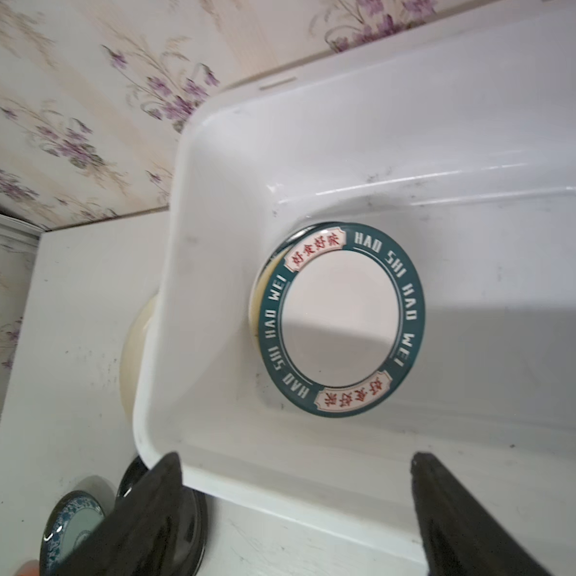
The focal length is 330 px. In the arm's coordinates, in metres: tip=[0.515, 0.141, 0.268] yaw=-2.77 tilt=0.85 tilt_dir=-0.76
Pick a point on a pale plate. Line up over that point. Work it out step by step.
Pale plate: pixel (262, 292)
Spot straight below the gripper: (404, 406)
Gap right in the picture ≈ -0.140 m
Gap up in the picture ≈ 0.116 m
Picture right, in the arm's axes = (cos(yaw), sin(yaw)) = (cos(-2.77), sin(-2.77)) = (-0.932, -0.363)
Picture up, in the arm's axes = (-sin(yaw), cos(yaw)) = (0.363, -0.932)
Move = gap right × picture right + gap up × picture up = -0.140 × (-0.932, -0.363) + 0.116 × (0.363, -0.932) = (0.173, -0.057) m
Goal = tip + move = (0.515, 0.141) + (0.173, -0.057) = (0.688, 0.084) m
Length of the move = √(0.173² + (-0.057)²) = 0.182 m
Lined up before the move (within 0.02 m)? 0.182 ≥ 0.02, so no
